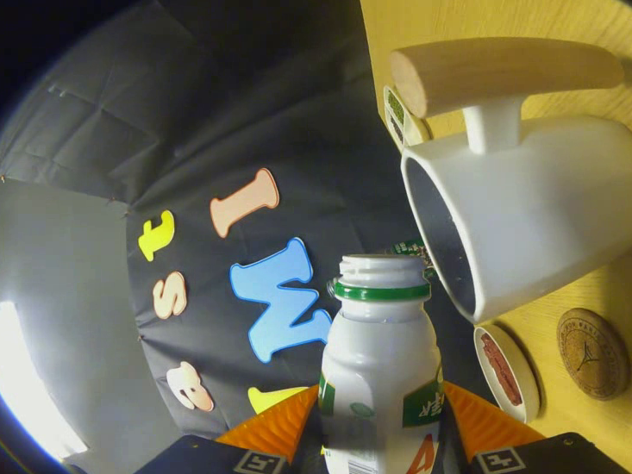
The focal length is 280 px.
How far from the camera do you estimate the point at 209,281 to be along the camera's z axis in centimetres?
98.2

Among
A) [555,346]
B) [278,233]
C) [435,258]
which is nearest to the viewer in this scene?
[435,258]

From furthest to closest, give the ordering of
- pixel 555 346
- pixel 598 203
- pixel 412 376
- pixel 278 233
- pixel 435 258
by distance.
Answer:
1. pixel 278 233
2. pixel 555 346
3. pixel 435 258
4. pixel 412 376
5. pixel 598 203

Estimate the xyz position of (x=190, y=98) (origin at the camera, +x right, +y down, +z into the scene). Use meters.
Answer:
(-0.552, -0.650, 0.936)

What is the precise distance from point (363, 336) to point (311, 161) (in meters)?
0.92

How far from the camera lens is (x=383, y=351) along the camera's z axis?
90mm

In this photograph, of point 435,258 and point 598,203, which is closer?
point 598,203

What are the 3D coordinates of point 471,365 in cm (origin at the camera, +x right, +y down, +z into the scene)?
(38.7, 38.0, 57.5)

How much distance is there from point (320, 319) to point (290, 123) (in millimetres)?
803

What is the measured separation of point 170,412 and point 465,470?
1.47 m

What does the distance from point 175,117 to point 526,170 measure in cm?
126.7

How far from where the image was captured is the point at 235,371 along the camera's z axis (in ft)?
2.80

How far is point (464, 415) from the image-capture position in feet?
0.26

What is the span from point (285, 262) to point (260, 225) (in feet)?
0.59

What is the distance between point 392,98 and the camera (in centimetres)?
43.7

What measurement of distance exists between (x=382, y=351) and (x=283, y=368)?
818mm

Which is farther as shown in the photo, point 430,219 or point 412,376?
point 430,219

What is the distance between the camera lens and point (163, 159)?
1.10m

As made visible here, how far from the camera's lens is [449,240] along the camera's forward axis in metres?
0.11

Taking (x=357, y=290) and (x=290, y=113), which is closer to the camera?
(x=357, y=290)

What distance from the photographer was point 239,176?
1047mm

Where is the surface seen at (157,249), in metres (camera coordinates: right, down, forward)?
(-0.733, 0.035, 1.149)

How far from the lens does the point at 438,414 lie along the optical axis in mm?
88
